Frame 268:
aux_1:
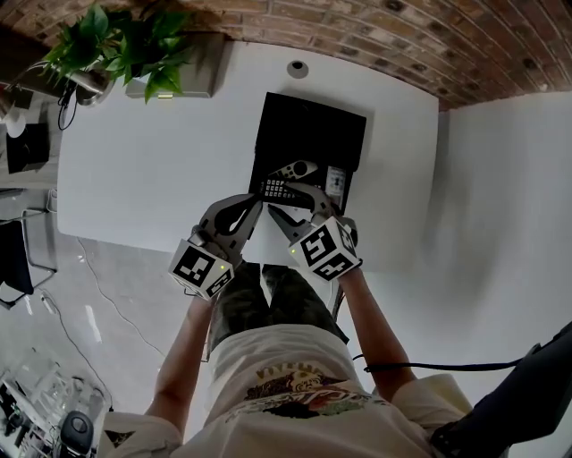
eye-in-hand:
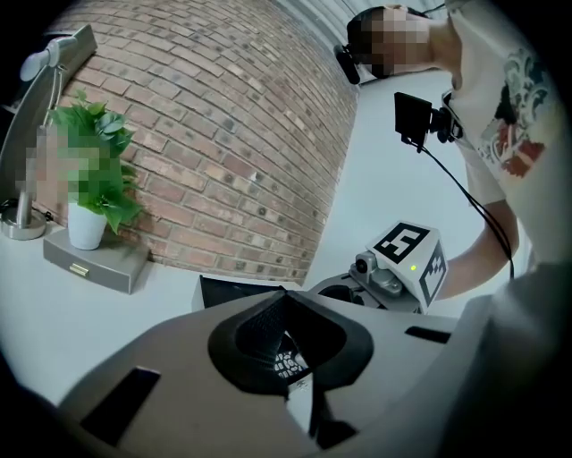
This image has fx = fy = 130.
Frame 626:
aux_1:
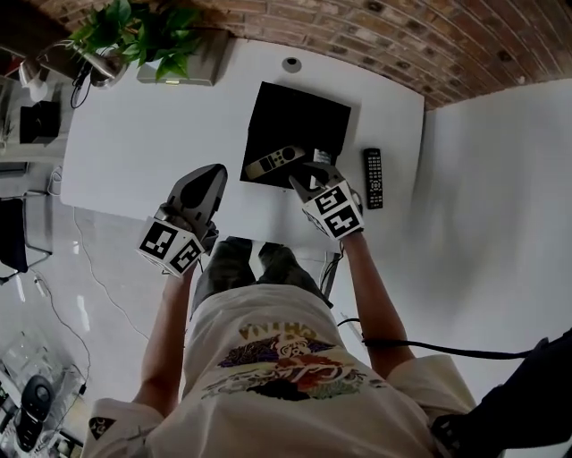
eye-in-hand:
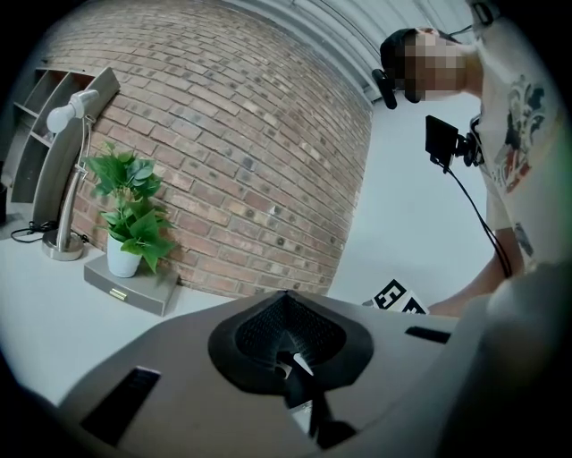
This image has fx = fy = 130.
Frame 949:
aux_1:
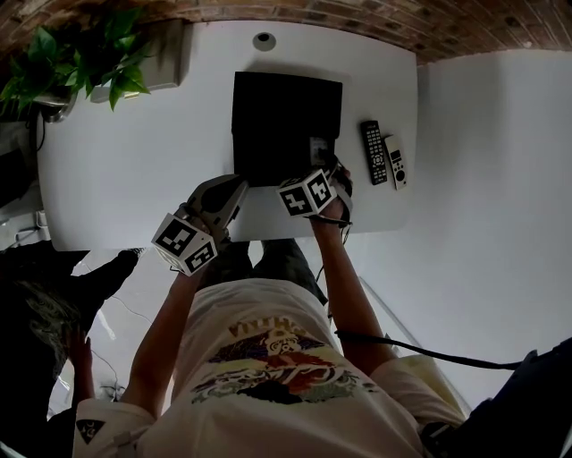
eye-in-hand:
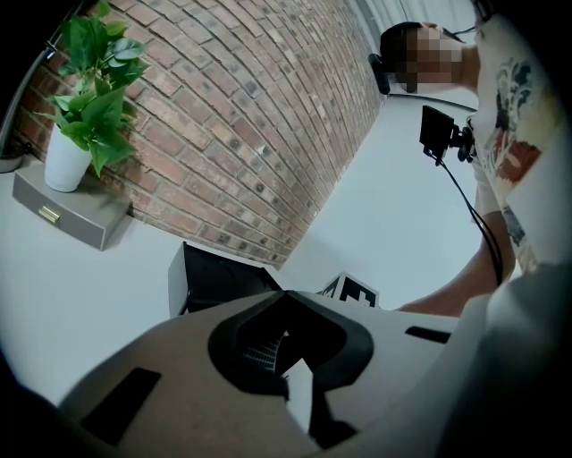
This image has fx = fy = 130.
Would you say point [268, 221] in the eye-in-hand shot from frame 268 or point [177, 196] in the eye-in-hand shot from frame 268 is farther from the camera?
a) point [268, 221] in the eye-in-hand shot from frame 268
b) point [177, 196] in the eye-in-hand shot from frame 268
a
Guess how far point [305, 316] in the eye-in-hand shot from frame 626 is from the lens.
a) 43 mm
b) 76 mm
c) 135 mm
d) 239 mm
b
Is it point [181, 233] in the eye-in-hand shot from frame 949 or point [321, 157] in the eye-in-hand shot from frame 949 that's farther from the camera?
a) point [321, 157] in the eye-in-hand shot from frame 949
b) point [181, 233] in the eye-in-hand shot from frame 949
a
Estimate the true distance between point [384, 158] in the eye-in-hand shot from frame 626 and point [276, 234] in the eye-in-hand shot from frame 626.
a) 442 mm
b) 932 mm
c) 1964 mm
b
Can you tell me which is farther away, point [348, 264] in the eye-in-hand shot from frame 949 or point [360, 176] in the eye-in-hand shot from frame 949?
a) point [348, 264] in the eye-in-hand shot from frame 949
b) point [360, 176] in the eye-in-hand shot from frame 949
b
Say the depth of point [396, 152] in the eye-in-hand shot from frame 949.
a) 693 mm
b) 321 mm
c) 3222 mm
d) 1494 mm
a
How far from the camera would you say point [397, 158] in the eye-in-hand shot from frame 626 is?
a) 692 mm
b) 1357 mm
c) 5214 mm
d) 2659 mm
a
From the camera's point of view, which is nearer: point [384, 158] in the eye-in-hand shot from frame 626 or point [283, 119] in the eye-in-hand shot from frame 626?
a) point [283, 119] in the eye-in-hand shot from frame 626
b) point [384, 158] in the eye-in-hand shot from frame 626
a
